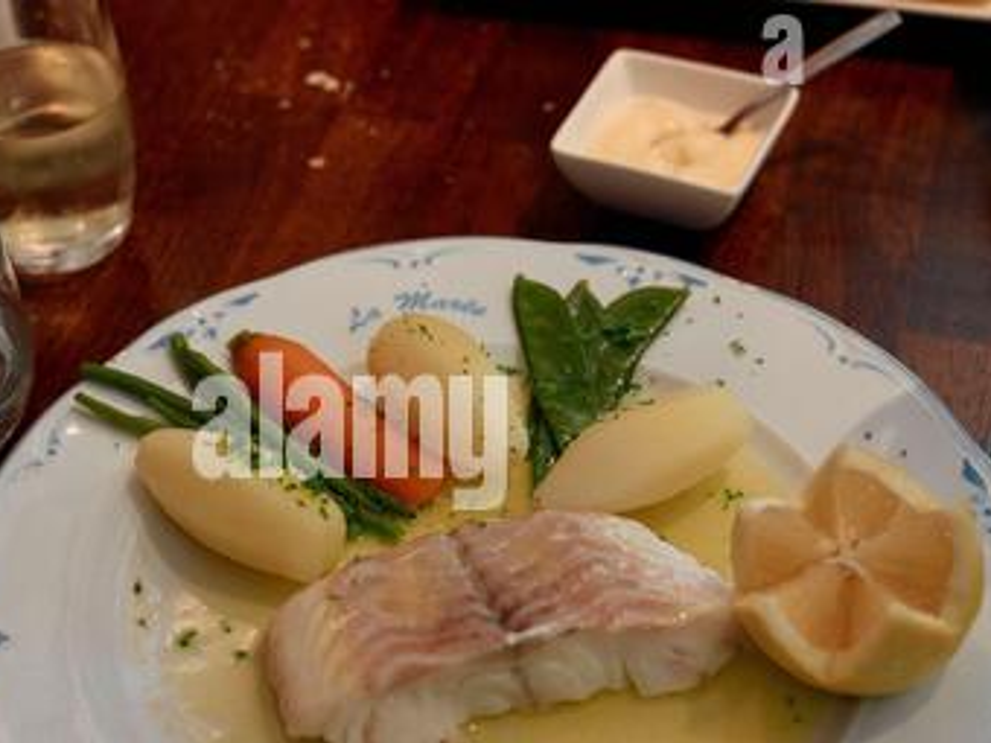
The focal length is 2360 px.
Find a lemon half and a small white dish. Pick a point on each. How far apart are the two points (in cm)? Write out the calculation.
Lemon half: pixel (858, 578), depth ≈ 58.6 cm
Small white dish: pixel (686, 94), depth ≈ 78.0 cm
Difference across the image ≈ 15.1 cm
Depth difference = 78.0 - 58.6 = 19.4 cm
Straight-line distance = √(difference across the image² + depth difference²) = √(15.1² + 19.4²) = 24.6 cm
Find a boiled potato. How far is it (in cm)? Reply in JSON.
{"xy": [648, 453], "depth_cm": 64.0}
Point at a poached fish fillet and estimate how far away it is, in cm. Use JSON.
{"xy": [494, 630], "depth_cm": 59.5}
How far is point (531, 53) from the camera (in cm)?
83.5
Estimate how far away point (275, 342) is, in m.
0.688
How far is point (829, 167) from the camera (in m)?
0.779
